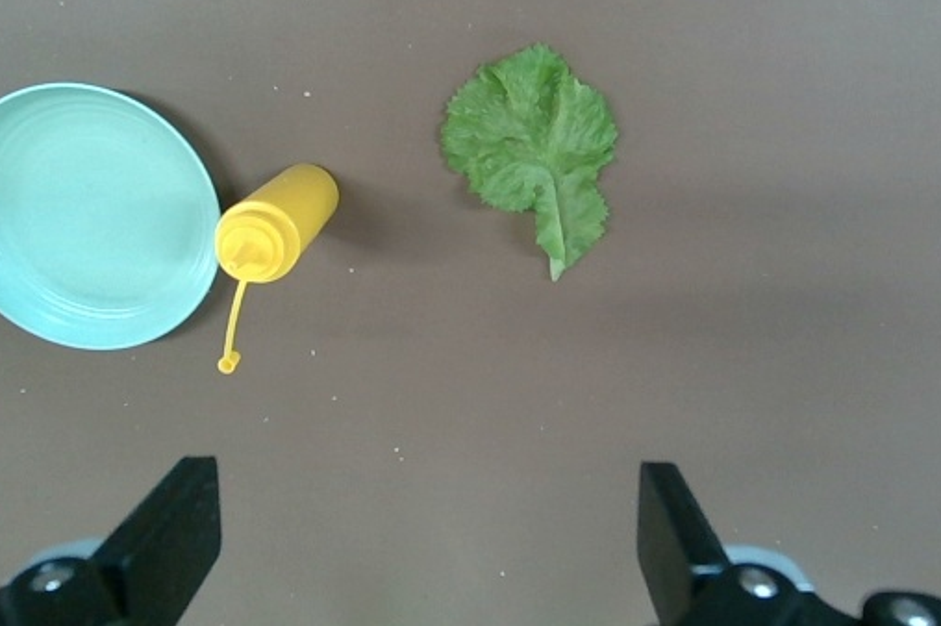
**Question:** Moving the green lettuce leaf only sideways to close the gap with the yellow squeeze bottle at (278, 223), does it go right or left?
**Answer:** Left.

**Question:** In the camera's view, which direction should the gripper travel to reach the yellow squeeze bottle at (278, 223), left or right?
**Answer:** Left.

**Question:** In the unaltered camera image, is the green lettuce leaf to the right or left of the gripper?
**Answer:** Right.

